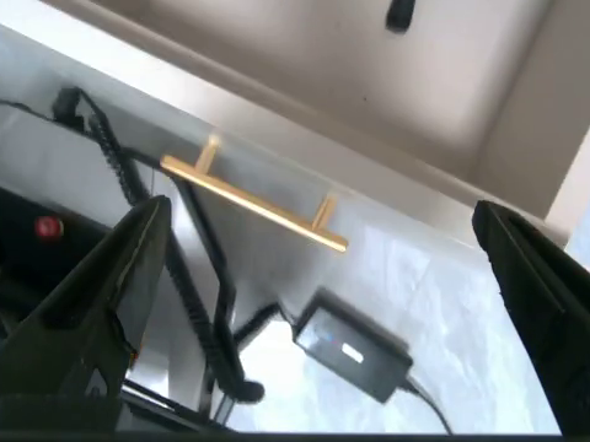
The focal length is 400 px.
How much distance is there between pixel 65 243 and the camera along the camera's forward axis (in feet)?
1.709

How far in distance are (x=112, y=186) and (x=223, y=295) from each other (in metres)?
0.205

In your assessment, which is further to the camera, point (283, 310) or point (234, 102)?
point (283, 310)

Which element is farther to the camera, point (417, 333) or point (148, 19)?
point (417, 333)

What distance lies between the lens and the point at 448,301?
786mm

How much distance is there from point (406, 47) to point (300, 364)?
0.621 metres

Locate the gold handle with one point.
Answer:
(255,195)

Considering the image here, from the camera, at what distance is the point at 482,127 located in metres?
0.374

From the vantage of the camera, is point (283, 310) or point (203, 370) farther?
point (283, 310)

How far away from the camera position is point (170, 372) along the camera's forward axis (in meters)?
0.542

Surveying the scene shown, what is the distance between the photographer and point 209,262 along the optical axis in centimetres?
54.5

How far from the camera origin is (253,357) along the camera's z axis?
2.599 feet

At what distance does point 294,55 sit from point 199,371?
419mm

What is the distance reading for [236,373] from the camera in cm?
54.9

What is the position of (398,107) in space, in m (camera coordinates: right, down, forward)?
(0.097, -0.107, 0.373)

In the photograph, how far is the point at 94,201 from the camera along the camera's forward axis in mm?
517

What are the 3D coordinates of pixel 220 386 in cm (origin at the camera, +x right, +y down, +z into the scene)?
(-10.1, 22.5, 54.4)
